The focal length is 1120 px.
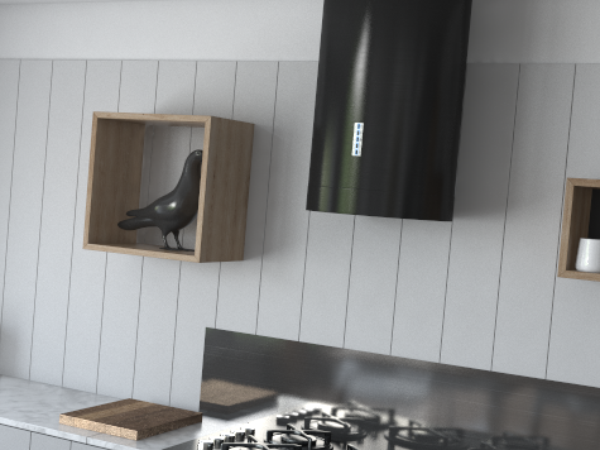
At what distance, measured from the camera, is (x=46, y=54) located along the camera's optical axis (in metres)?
4.05

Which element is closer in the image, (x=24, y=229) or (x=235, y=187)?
(x=235, y=187)

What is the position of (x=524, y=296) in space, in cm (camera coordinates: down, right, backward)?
(20, 64, -333)

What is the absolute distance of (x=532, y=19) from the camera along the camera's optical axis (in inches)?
131

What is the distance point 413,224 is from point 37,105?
1.50m

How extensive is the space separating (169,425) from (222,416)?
298 mm

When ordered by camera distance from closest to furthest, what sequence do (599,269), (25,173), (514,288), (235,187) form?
(599,269) < (514,288) < (235,187) < (25,173)

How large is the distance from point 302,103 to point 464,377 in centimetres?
99

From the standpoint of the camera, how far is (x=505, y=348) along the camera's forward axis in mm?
3346

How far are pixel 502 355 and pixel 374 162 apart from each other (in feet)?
2.37

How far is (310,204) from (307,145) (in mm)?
433

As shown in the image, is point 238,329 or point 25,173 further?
point 25,173

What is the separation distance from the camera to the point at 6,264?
4110mm

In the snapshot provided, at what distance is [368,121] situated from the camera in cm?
308

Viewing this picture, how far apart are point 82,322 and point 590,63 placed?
1.90 meters

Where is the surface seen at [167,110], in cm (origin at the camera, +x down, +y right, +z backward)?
(-39, -46, -382)

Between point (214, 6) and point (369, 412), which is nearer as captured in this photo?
point (369, 412)

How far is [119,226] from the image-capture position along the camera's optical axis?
372 centimetres

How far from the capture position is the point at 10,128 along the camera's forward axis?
4105 mm

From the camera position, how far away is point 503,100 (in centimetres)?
336

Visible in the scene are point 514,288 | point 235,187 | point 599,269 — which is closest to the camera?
point 599,269

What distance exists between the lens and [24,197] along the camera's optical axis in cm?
408

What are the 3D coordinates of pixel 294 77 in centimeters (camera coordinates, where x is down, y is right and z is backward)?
(-47, -2, -363)
